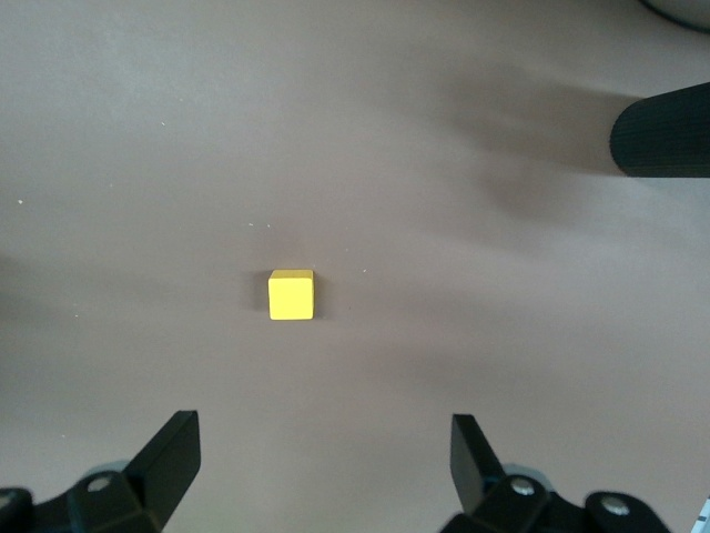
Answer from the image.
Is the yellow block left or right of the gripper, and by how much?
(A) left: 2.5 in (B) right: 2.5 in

A

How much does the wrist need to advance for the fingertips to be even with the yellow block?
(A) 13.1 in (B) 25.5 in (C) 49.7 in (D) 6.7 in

A

